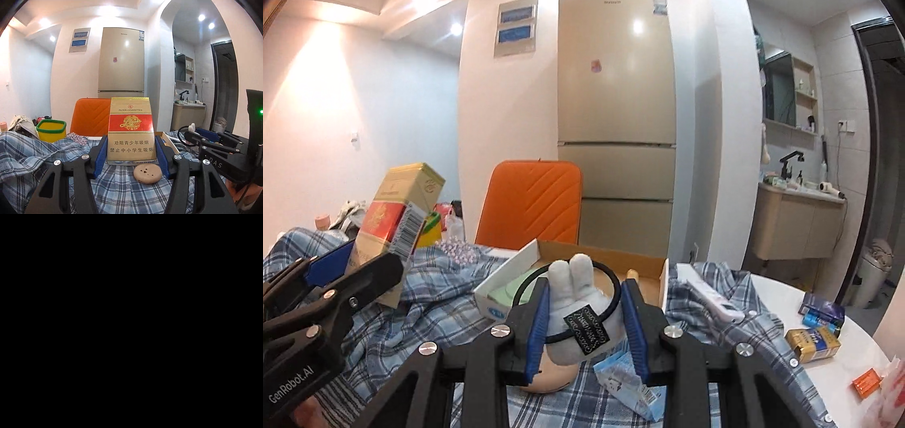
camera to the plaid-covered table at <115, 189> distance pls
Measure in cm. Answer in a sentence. The depth is 19.1 cm.
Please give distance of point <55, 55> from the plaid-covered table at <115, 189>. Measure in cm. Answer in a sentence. I'd say 199.8 cm.
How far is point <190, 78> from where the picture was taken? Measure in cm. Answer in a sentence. It's roughly 185.9 cm from the lens.
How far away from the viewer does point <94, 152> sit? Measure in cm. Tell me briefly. 8.4 cm.
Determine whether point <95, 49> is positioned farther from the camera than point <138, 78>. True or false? True.
